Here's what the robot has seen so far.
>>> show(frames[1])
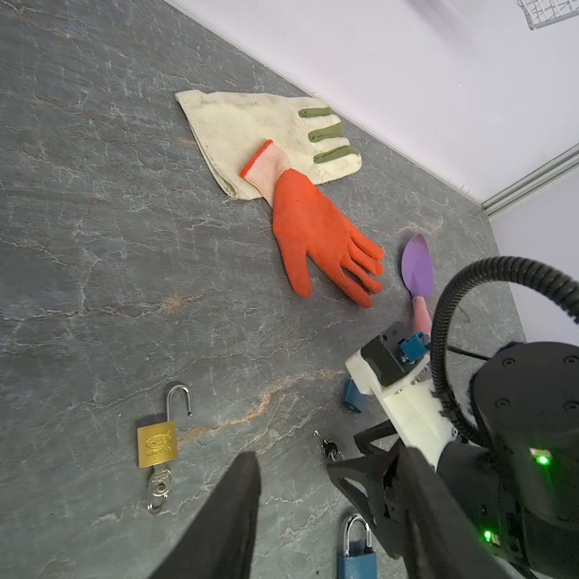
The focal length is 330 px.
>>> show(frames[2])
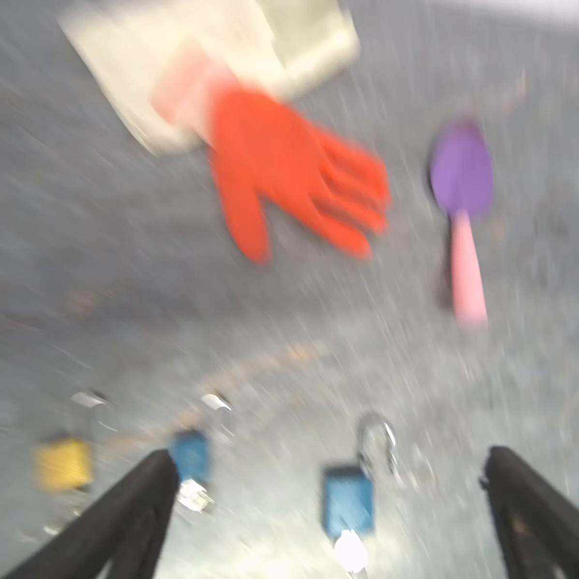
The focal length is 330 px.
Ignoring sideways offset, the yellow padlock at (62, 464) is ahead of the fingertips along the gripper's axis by 8cm.
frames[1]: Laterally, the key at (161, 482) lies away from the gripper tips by 11cm left.
